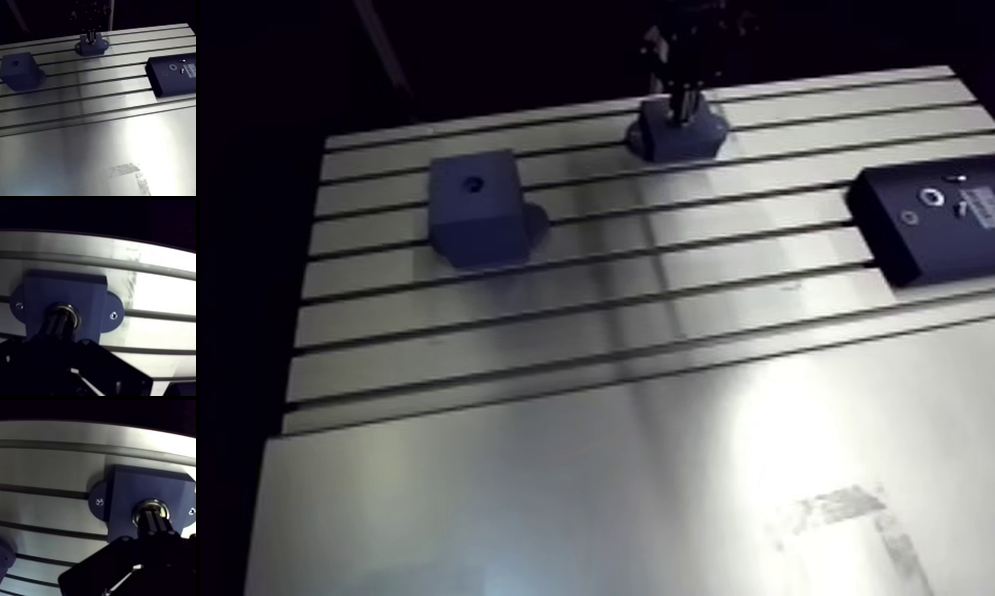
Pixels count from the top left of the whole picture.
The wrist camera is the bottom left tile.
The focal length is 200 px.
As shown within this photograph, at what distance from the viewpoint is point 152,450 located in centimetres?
18.4

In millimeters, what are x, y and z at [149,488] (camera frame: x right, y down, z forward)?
(45, -9, 172)

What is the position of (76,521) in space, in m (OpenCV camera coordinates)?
(-0.023, 0.026, 0.220)

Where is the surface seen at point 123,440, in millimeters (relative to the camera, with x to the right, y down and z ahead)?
(23, -53, 179)

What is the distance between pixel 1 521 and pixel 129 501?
16.5cm

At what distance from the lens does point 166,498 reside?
17.4 cm

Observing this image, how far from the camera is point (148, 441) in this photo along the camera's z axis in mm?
177

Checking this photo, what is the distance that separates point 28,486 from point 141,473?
122 mm

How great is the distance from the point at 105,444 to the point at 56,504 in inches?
3.25

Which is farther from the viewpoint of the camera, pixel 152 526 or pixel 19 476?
pixel 19 476

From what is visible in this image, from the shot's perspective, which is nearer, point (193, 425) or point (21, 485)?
point (193, 425)

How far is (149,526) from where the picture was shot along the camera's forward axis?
0.149m

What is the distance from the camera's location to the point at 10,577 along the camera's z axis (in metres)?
0.279

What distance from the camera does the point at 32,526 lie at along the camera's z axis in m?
0.235

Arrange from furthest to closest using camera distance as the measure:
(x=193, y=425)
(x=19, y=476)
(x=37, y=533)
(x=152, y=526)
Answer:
(x=37, y=533) → (x=19, y=476) → (x=193, y=425) → (x=152, y=526)

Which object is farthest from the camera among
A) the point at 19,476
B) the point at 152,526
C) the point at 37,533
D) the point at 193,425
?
the point at 37,533

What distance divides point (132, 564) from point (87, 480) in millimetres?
98

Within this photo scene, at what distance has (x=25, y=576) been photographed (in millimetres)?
271

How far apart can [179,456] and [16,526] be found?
8.05 inches

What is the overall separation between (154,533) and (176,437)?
9.6 centimetres

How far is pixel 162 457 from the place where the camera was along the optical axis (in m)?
0.186

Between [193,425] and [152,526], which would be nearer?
[152,526]

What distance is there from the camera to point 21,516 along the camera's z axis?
0.225 meters
